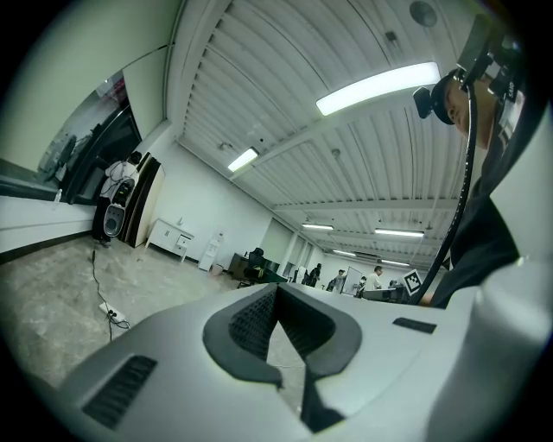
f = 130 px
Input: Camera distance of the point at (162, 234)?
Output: 2549 mm.
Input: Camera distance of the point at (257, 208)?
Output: 4830 mm.
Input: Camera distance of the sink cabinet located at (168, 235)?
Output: 2646 mm.
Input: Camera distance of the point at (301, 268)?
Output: 4570 mm.
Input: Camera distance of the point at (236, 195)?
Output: 4276 mm.
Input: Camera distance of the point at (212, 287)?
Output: 2458 mm.
